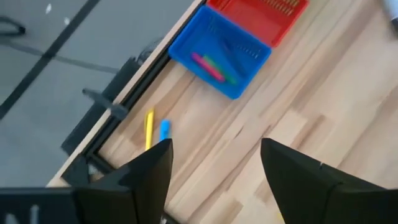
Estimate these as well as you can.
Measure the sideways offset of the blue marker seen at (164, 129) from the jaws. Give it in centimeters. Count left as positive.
8.4
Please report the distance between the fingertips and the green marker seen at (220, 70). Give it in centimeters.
32.0
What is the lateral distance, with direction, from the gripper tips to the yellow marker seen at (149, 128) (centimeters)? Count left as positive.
11.3
